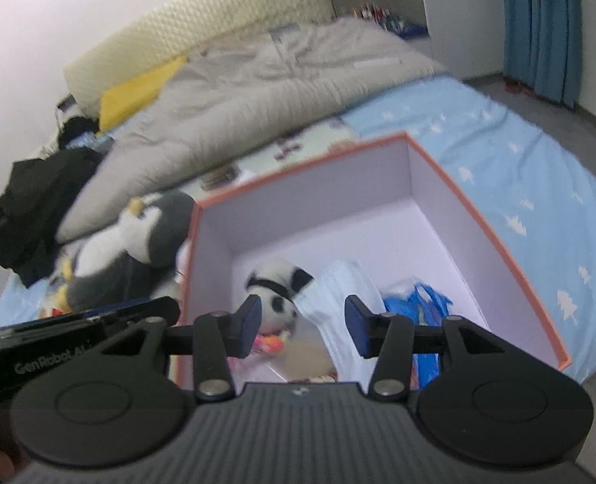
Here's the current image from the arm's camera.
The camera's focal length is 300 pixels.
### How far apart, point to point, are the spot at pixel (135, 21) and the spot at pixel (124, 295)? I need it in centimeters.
about 180.4 centimetres

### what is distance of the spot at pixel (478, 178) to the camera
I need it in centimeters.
about 41.9 centimetres

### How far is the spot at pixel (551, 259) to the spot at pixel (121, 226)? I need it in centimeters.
about 66.2 centimetres

